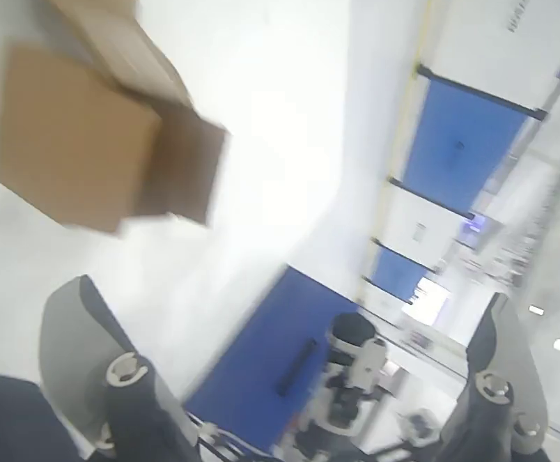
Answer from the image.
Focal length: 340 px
**Question:** Give me the depth of the point at (x=466, y=163). Give it in centimetres. No need to be exact. Write numbers in words.
**Answer:** Three hundred thirty-eight centimetres.

**Question:** how far apart the point at (x=340, y=231) and the point at (x=501, y=35)
Give it in centimetres. No need to be exact. Write numbers in words.
**Answer:** Two hundred thirteen centimetres.

**Question:** What is the distance between the camera and the point at (x=501, y=35) (centimetres)? No need to be exact. Write numbers in words.
**Answer:** Two hundred fifty-four centimetres.

**Question:** Report the depth value at the point at (x=340, y=231). Give it in centimetres. No need to be exact. Write numbers in words.
**Answer:** Three hundred sixty centimetres.

**Question:** distance from camera to the point at (x=400, y=253) (centimetres)? No need to be exact. Write numbers in words.
**Answer:** Four hundred eighty-seven centimetres.

**Question:** Tell me how far into the scene the point at (x=178, y=261) sits, measured from the camera. Give it in centimetres. No need to be exact. Write numbers in words.
**Answer:** Forty-three centimetres.

**Question:** depth of the point at (x=512, y=150)
Give it in centimetres. No need to be exact. Write numbers in words.
**Answer:** Three hundred three centimetres.

**Question:** From this vantage point, how far off is the point at (x=510, y=221) (centimetres)? No need to be exact. Write numbers in words.
**Answer:** Five hundred fifty-six centimetres.

